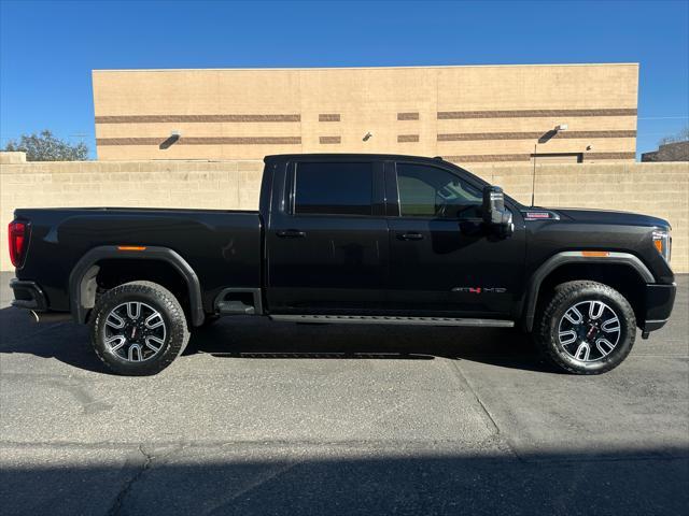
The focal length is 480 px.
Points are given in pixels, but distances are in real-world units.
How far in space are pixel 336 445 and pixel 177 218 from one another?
8.46 ft

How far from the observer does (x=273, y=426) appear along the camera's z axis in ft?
11.5

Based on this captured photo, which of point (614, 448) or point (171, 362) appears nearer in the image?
point (614, 448)

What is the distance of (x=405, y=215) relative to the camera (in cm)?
450

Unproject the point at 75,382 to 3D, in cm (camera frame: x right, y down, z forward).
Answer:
(-247, 114, 438)

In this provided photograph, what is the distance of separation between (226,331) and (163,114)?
90.4ft

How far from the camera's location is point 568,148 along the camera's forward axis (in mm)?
29719

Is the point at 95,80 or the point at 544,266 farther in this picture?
the point at 95,80

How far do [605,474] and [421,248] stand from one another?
2.25 m

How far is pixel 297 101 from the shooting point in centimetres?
3017

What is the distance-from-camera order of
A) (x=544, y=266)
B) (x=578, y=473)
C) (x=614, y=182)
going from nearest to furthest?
1. (x=578, y=473)
2. (x=544, y=266)
3. (x=614, y=182)

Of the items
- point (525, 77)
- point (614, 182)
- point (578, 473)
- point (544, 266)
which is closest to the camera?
point (578, 473)

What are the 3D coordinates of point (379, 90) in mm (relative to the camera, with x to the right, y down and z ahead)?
(2208, -10565, 30078)

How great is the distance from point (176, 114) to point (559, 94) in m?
23.9

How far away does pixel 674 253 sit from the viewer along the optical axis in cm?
1068

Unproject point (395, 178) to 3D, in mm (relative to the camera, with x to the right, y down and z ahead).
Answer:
(494, -765, 4605)

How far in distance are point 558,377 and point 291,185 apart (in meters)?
3.14

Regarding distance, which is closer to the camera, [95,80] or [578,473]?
[578,473]

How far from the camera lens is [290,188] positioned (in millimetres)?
4637

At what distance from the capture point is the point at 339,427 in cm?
350

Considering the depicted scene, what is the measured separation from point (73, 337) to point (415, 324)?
425 centimetres

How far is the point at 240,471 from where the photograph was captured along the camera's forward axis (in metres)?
2.92

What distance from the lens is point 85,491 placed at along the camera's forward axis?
271cm
